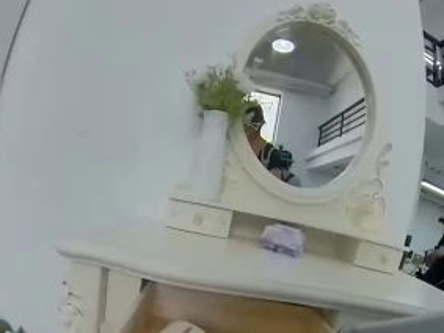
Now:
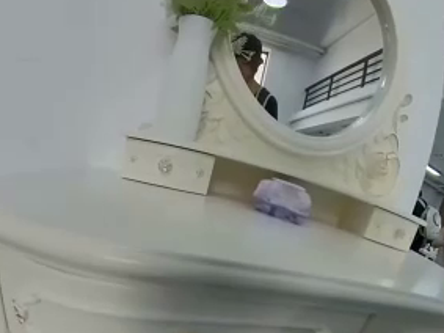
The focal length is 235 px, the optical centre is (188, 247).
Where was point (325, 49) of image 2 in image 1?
[333, 87]
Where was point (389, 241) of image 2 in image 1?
[377, 266]
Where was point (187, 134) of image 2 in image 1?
[212, 194]
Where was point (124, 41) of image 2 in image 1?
[162, 122]
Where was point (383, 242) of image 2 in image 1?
[371, 267]
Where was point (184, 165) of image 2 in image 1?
[211, 218]
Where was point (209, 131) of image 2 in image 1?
[228, 190]
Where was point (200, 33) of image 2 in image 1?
[219, 122]
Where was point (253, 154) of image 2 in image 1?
[261, 206]
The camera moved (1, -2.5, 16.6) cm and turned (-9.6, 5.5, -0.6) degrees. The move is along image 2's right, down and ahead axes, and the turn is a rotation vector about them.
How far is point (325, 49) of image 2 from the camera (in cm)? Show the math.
Same point in image 1: (333, 87)
Lens distortion: too large to triangulate
Estimated depth ≈ 382.0 cm
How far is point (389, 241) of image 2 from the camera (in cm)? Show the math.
Same point in image 1: (377, 266)
Lens distortion: too large to triangulate
Estimated depth ≈ 45.8 cm
